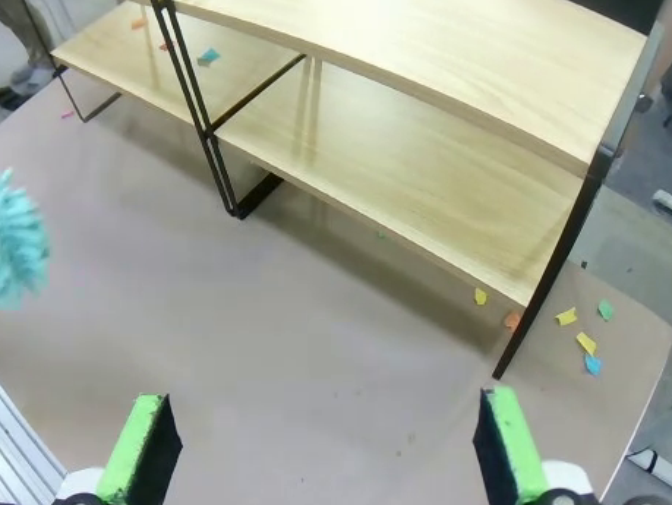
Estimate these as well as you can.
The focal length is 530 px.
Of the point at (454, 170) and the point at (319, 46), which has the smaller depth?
point at (319, 46)

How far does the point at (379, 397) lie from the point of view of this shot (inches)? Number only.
22.4

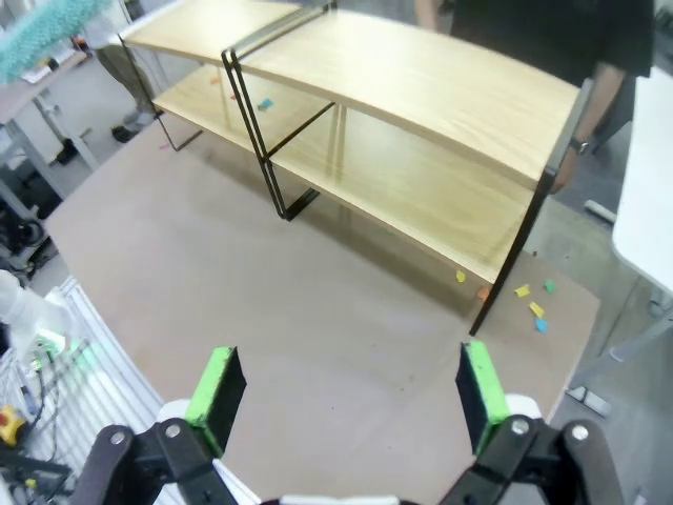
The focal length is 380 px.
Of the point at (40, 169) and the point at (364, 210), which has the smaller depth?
point at (364, 210)

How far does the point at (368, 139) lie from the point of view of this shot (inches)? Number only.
23.5

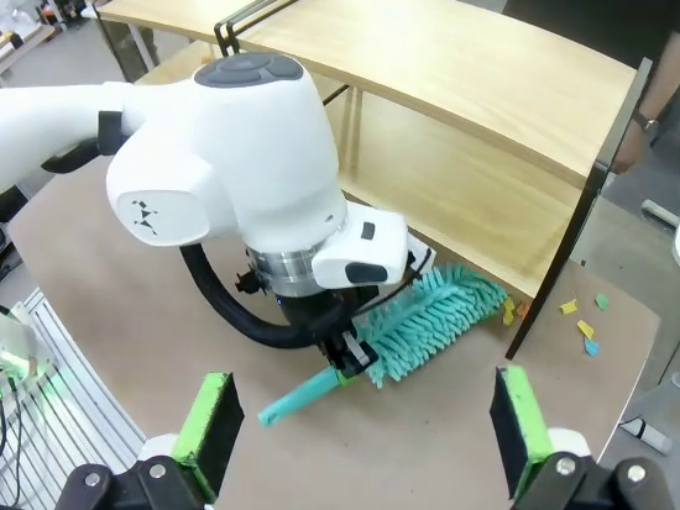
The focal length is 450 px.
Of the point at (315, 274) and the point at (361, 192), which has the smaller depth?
point at (315, 274)

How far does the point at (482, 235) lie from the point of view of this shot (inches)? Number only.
19.0

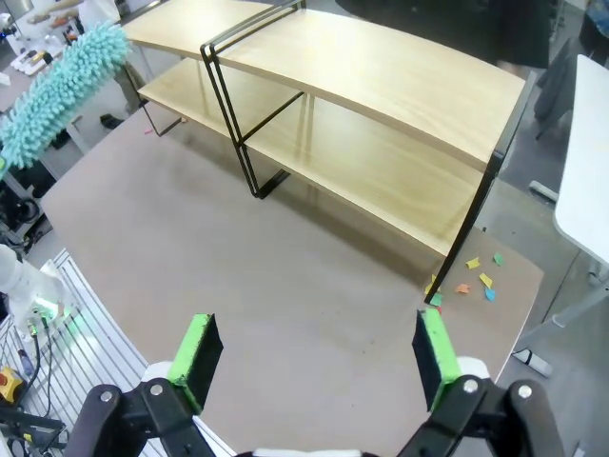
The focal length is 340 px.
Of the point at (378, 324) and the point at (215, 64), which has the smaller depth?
point at (215, 64)

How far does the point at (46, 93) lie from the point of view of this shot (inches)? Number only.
15.8

